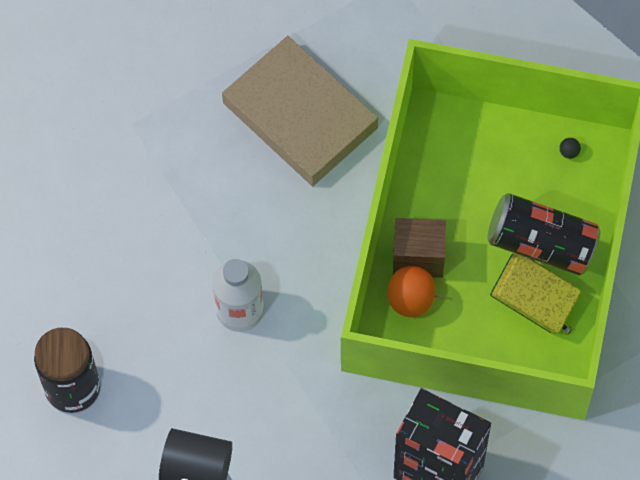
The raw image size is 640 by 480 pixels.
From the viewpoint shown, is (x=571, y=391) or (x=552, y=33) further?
(x=552, y=33)

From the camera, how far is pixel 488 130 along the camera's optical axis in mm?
3048

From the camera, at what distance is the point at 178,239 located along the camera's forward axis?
2999mm

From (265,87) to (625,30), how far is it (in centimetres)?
95.7

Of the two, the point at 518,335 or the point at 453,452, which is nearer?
the point at 453,452

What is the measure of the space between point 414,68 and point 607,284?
1.278 ft

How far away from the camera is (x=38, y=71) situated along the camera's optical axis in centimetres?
309.0

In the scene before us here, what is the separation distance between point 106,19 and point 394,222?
1.534 feet

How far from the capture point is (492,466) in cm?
288.3

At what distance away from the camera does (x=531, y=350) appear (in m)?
2.935

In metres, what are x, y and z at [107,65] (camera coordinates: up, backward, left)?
(0.224, -3.092, 0.272)

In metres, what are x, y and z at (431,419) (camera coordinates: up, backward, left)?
(-0.203, -2.723, -0.126)

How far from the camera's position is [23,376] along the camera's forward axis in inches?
115.45

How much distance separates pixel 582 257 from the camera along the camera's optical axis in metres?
2.864

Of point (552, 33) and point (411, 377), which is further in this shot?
point (552, 33)

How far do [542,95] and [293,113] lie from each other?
31.2cm

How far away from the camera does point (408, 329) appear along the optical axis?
2947 millimetres

